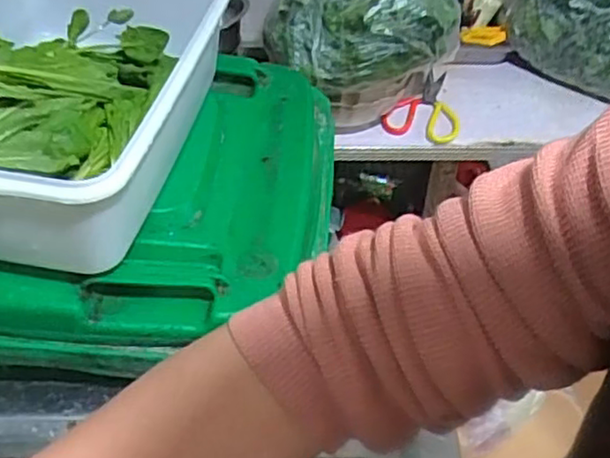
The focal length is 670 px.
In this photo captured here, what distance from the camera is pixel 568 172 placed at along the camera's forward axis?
28.7cm

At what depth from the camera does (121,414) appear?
1.096 feet

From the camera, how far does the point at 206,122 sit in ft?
2.575

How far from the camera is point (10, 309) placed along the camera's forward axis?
0.616 m

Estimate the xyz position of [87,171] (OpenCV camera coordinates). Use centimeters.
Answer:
(-19.5, -5.1, 61.4)

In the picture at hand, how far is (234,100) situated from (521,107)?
54.6 cm

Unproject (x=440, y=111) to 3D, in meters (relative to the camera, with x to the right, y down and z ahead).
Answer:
(0.228, -0.196, 1.117)

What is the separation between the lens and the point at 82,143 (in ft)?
1.955

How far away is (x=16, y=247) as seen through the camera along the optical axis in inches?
22.80

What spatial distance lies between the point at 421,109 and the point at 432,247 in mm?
850

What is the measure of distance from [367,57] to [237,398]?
0.713 m

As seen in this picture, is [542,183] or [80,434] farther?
[80,434]

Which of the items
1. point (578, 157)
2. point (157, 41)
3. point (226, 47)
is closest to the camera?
point (578, 157)

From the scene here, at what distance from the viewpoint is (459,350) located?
0.288m

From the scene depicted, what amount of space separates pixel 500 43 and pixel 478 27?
2.75 inches

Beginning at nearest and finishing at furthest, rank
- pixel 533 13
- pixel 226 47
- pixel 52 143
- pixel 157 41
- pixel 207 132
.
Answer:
pixel 52 143 < pixel 157 41 < pixel 207 132 < pixel 226 47 < pixel 533 13

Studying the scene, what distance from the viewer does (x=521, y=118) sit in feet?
3.719

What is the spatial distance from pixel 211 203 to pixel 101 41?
0.205 m

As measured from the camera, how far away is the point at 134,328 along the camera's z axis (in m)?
0.618

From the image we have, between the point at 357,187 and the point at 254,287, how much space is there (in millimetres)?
1039

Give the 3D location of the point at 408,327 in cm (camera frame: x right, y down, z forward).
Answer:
(4.5, 4.3, 29.2)

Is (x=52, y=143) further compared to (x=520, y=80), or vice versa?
(x=520, y=80)
